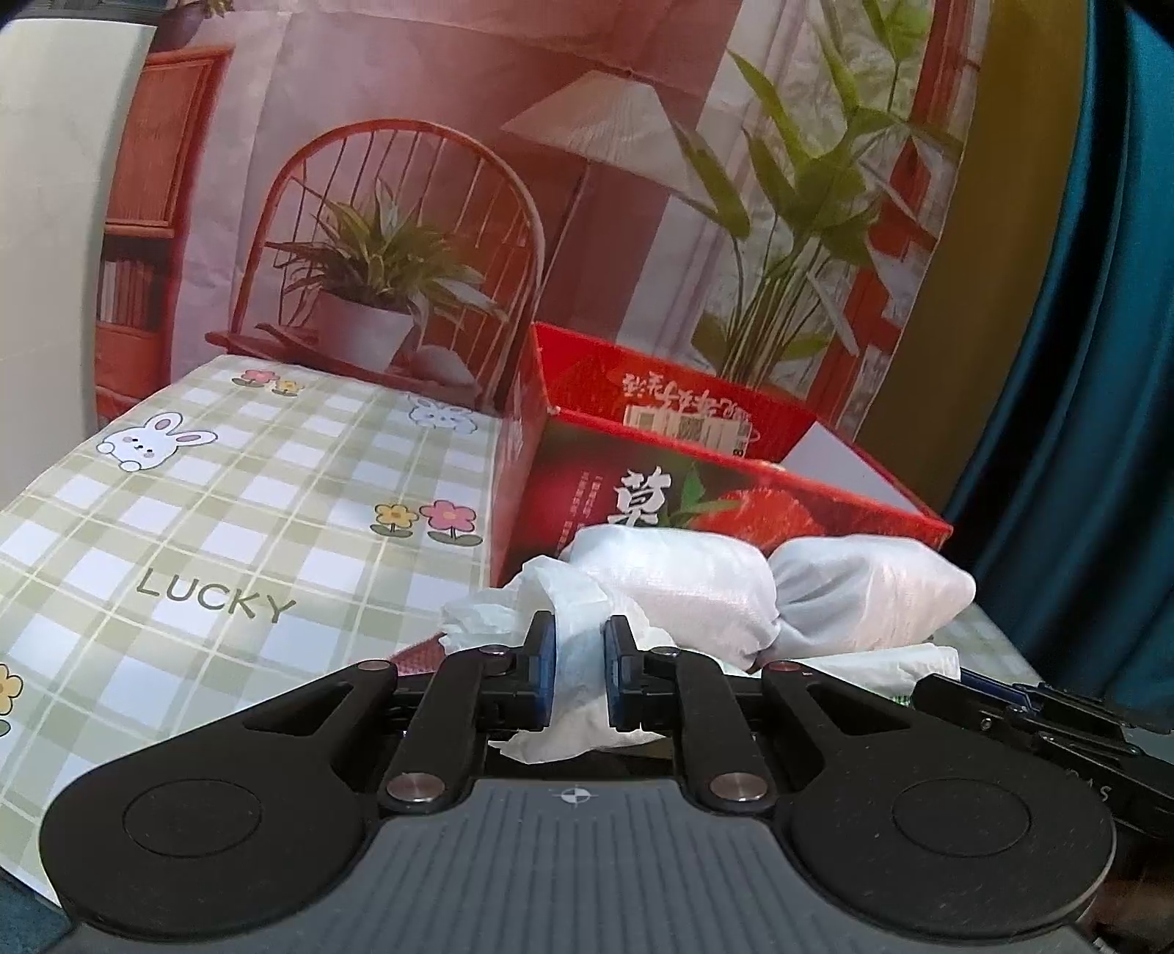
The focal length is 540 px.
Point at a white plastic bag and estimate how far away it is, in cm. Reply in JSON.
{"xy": [706, 588], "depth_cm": 23.2}
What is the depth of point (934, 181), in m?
0.55
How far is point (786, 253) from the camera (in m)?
0.61
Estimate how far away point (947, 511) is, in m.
0.79
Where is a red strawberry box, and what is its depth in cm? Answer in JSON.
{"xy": [569, 468], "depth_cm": 27.1}
